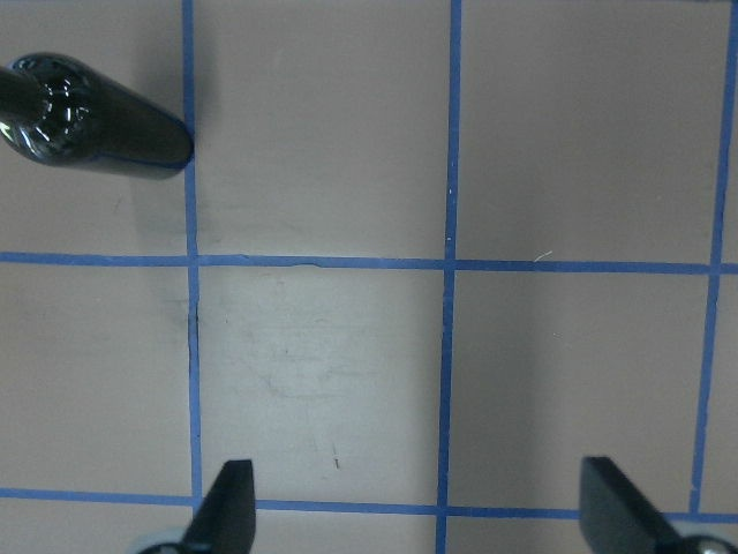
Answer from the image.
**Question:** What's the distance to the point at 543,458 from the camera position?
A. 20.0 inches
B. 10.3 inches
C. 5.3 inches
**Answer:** A. 20.0 inches

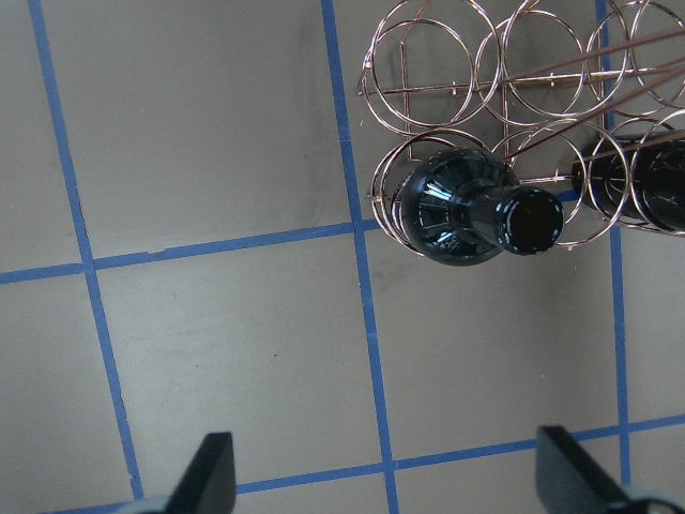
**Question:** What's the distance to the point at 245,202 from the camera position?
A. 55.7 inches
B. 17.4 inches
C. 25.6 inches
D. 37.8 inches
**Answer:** B. 17.4 inches

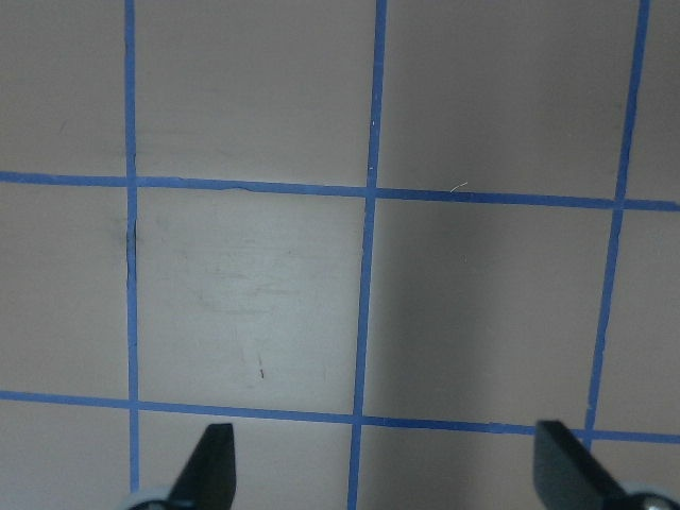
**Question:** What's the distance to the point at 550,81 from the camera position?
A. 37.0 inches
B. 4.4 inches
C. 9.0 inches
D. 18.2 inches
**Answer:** D. 18.2 inches

